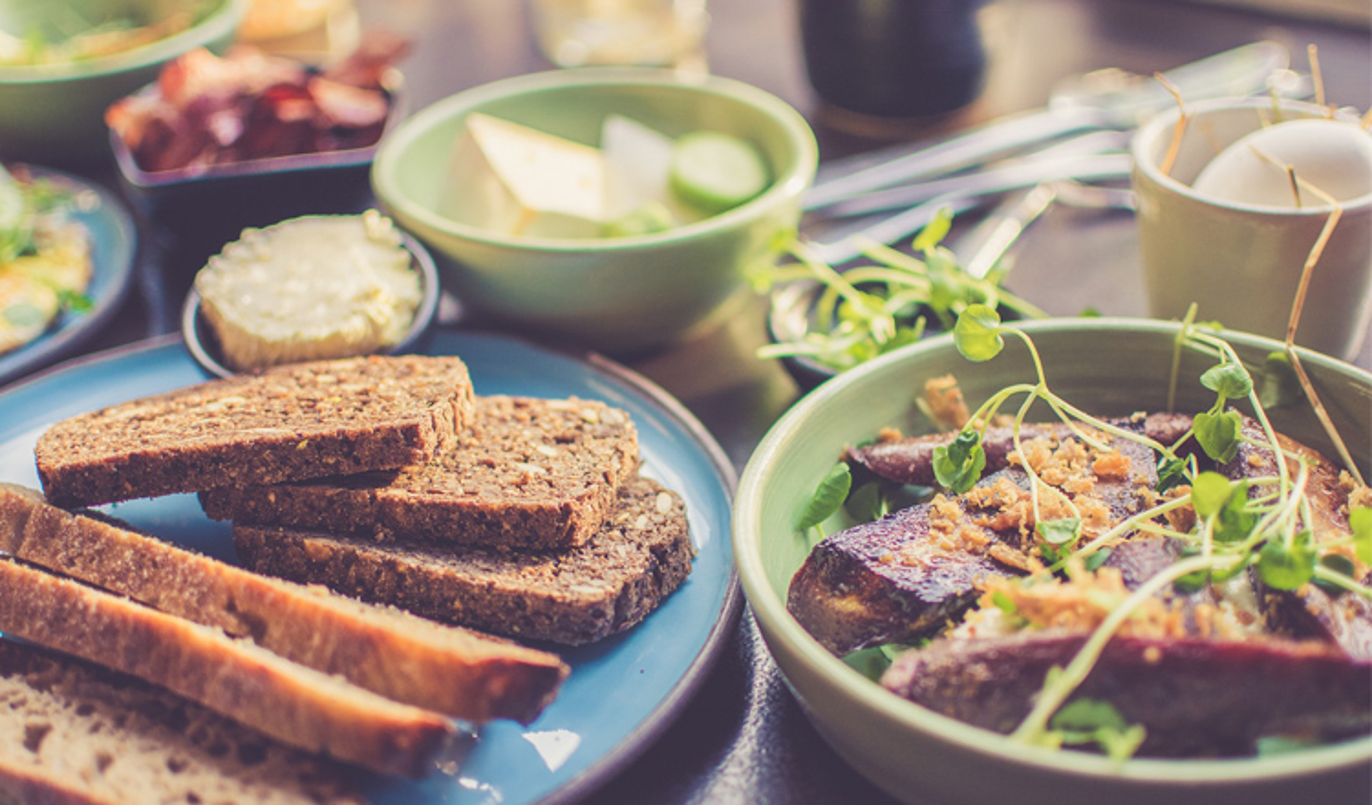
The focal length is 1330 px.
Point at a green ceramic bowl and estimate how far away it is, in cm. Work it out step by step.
Location: (602, 266)
Edges: (390, 214), (800, 196)
Apparent size = √((800 - 390)² + (214 - 196)²) = 410 px
Actual size ≈ 11.7 cm
Depth = focal length × actual size / apparent size = 1330 × 11.7 / 410 = 38.0 cm
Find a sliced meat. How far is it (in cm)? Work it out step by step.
Location: (952, 547)
Edges: (798, 617), (1149, 456)
Apparent size = √((1149 - 798)² + (617 - 456)²) = 386 px
Actual size ≈ 7.8 cm
Depth = focal length × actual size / apparent size = 1330 × 7.8 / 386 = 26.9 cm
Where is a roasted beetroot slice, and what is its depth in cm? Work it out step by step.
Location: (996, 447)
Edges: (853, 461), (1189, 425)
Apparent size = √((1189 - 853)² + (461 - 425)²) = 338 px
Actual size ≈ 7.7 cm
Depth = focal length × actual size / apparent size = 1330 × 7.7 / 338 = 30.3 cm
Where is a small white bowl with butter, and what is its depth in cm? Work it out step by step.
Location: (310, 295)
Edges: (182, 319), (436, 271)
Apparent size = √((436 - 182)² + (319 - 271)²) = 258 px
Actual size ≈ 7.1 cm
Depth = focal length × actual size / apparent size = 1330 × 7.1 / 258 = 36.6 cm
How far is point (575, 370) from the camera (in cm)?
36.5
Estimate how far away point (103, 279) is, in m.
0.420
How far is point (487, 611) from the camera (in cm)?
29.0
